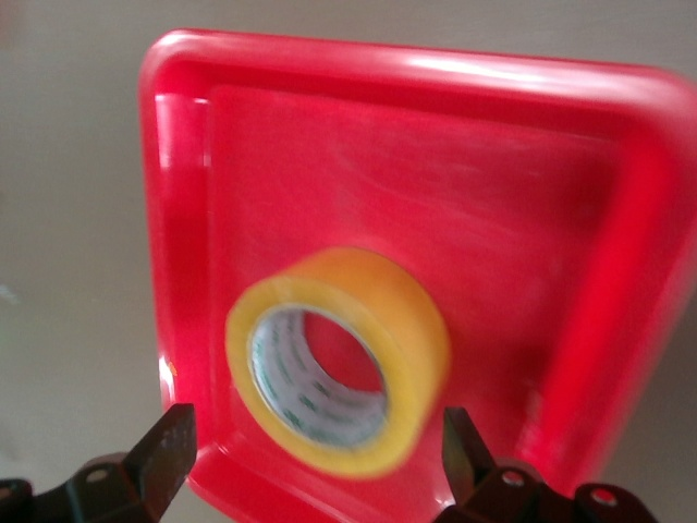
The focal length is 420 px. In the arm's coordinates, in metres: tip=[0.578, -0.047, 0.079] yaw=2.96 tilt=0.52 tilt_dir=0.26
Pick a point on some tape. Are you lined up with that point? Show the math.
Tape: at (340, 362)
Where the gripper would land: (399, 326)
Gap right in the image ≈ -0.038 m
Gap up in the image ≈ -0.035 m
Image right, in the arm's axes = (cos(yaw), sin(yaw)) = (cos(2.96), sin(2.96)) = (-0.984, 0.181)
Image up, in the arm's axes = (-sin(yaw), cos(yaw)) = (-0.181, -0.984)
Move = gap right × image right + gap up × image up = -0.038 × (-0.984, 0.181) + (-0.035) × (-0.181, -0.984) = (0.044, 0.028) m
New position = tip + move = (0.578, -0.047) + (0.044, 0.028) = (0.622, -0.019) m
Length of the move = √(0.044² + 0.028²) = 0.052 m
Lined up (within 0.02 m)? 0.052 ≥ 0.02, so no
